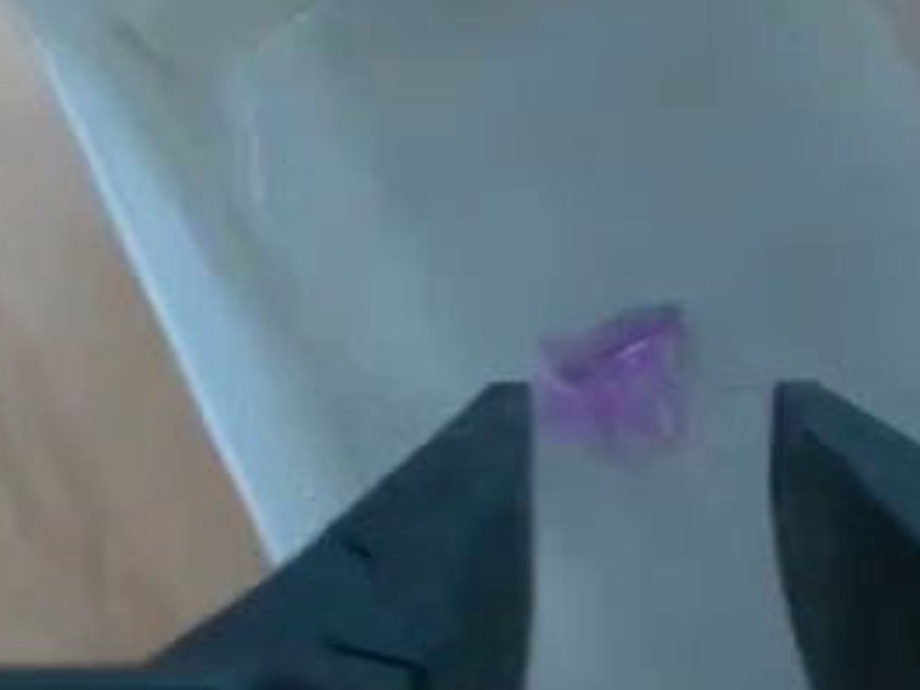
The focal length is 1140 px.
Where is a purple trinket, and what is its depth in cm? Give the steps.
Pixel: (613, 376)
Edges: (536, 383), (683, 383)
Size in pixels = 683 − 536 = 147 px
True size ≈ 2.6 cm
Depth = focal length × true size ÷ size in pixels = 1140 × 2.6 ÷ 147 = 20.2 cm
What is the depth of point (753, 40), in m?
0.211
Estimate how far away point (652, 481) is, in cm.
19.9
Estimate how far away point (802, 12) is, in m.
0.212
